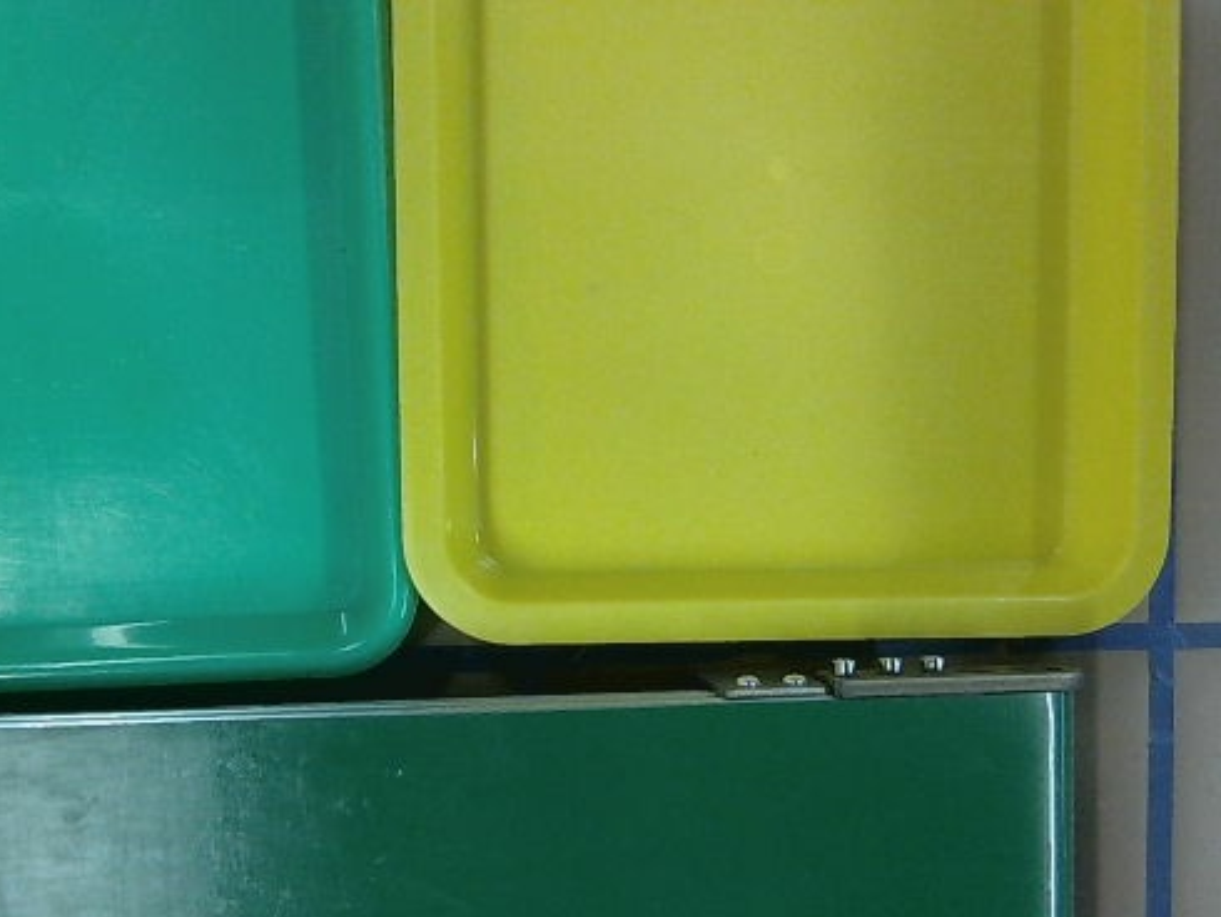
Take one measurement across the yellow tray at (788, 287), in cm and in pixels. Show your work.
Actual size: about 26.4 cm
Opposite edges: (399, 321), (1172, 321)
Size in the image = 1172 - 399 = 773 px
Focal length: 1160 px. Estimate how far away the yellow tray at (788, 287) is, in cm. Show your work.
Distance = focal length * actual size / size in the image = 1160 * 26.4 / 773 = 39.6 cm
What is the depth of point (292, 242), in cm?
40.5
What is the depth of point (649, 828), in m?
0.358
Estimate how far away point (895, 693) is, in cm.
36.0
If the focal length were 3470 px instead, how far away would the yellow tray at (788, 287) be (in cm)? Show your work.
Distance = focal length * actual size / size in the image = 3470 * 26.4 / 773 = 118.5 cm
